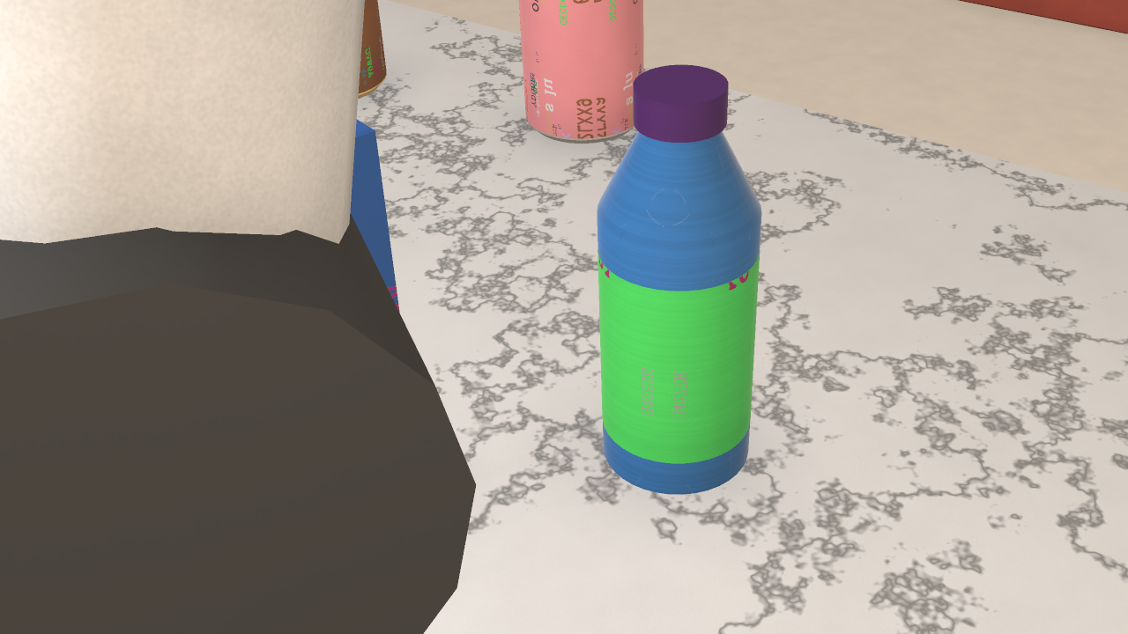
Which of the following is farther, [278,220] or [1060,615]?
[1060,615]

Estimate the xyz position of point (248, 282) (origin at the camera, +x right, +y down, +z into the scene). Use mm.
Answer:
(-43, -5, 176)

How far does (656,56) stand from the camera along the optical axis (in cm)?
275.4

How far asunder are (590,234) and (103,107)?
0.460 m

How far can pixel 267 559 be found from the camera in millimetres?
197

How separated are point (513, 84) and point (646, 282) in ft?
1.232

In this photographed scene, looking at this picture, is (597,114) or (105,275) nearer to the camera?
(105,275)

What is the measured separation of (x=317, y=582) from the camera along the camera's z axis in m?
0.203

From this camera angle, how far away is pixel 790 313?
56.1cm

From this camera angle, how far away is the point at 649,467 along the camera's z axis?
465mm

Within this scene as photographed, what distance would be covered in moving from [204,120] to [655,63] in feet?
8.567

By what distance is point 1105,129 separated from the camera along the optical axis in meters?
2.402

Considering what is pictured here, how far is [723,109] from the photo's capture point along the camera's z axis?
0.404 m

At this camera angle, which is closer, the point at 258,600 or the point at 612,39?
the point at 258,600

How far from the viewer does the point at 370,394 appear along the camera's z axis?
188 mm

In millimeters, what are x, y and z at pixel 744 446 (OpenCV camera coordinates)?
(66, 48, 475)

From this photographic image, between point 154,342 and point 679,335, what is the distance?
274mm
